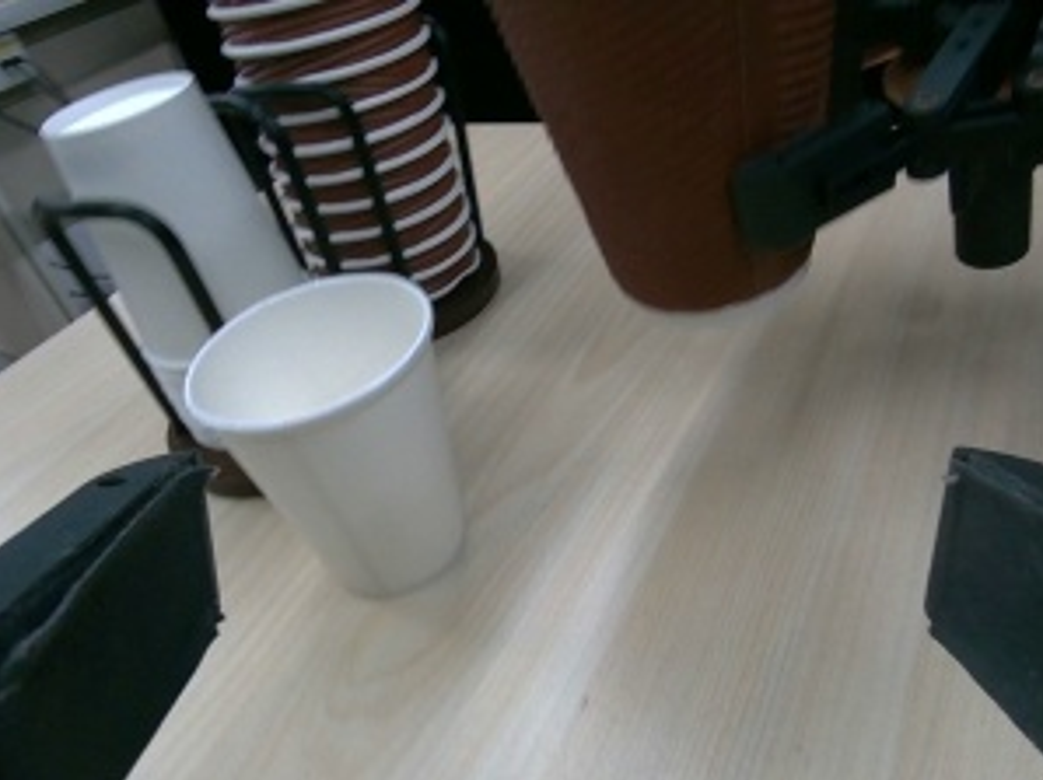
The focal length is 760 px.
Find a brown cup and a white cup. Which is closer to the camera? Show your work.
Brown cup: at (673, 85), depth: about 18.0 cm
White cup: at (313, 386), depth: about 26.0 cm
Comparison: 18.0 < 26.0
Closer to the camera: brown cup
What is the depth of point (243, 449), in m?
0.211
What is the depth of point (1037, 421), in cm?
26.5
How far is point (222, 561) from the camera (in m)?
0.293
